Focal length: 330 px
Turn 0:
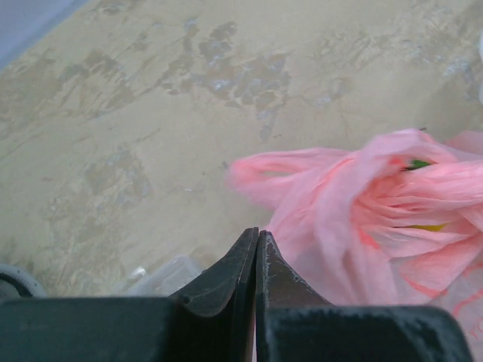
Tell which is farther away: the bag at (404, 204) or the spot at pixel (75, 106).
The spot at pixel (75, 106).
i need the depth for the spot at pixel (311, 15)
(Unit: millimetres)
406 mm.
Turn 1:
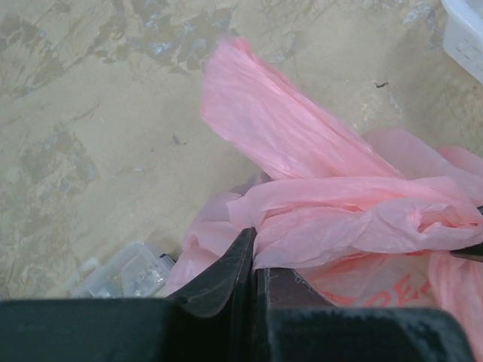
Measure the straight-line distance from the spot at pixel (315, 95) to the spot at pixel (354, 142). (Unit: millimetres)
221 mm.
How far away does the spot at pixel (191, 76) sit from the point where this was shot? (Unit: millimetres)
366 mm.
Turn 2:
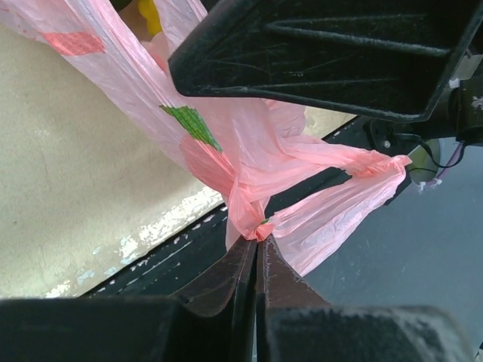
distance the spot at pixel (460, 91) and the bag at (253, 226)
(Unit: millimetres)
342 mm.
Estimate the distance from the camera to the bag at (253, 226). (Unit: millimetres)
140 mm.
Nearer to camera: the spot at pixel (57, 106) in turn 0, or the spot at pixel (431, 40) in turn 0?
The spot at pixel (431, 40) in turn 0.
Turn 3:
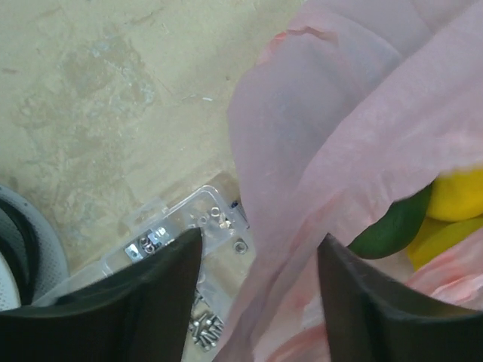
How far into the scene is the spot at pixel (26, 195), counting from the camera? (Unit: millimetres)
355 mm.
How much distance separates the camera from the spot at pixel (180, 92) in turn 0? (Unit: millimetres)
427 mm.
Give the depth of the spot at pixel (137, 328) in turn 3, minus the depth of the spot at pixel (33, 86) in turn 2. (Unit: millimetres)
-160 mm.
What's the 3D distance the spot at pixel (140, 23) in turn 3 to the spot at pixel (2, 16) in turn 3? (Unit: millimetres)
132 mm.
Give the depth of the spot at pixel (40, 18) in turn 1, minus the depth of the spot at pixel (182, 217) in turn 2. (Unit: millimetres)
113 mm.
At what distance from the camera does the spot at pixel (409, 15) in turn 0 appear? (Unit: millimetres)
376 mm.
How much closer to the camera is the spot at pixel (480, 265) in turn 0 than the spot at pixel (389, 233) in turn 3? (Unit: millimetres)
95 mm.
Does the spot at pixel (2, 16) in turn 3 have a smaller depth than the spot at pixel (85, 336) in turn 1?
No.
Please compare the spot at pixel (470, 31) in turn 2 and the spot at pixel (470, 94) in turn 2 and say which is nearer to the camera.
The spot at pixel (470, 31) in turn 2.
